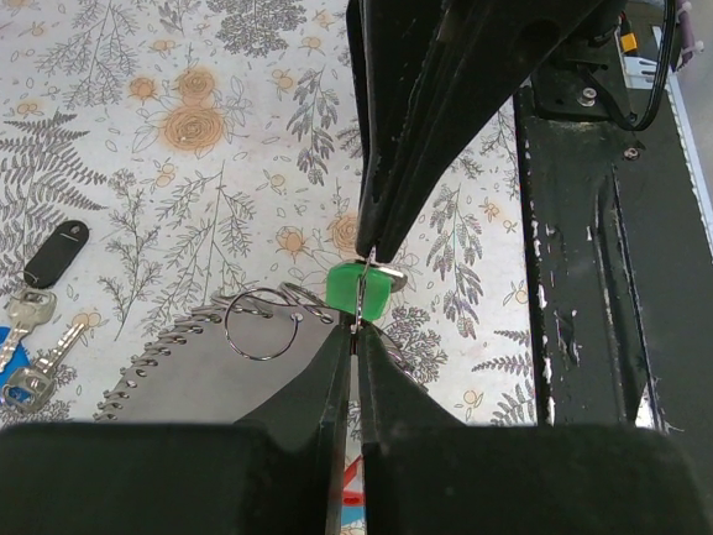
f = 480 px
The spot at pixel (313, 33) has a depth from the camera of 0.387 metres.
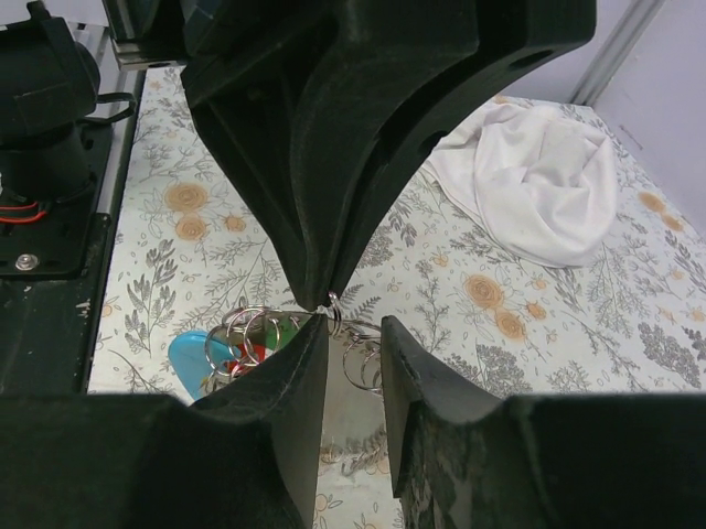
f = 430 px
The spot at pixel (334, 251) has a depth from the camera of 0.132 metres.
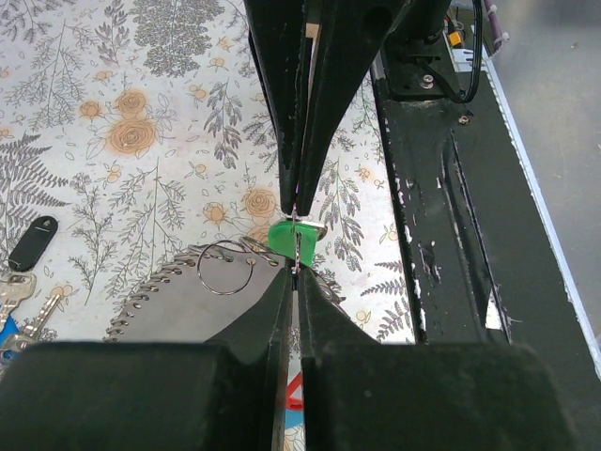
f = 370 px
The spot at pixel (535, 76) has a depth from the camera of 0.378 metres.
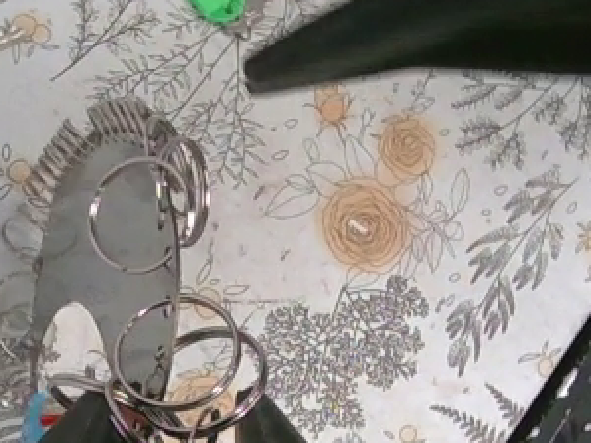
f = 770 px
The spot at pixel (425, 404) has a depth from the camera of 0.329 metres.
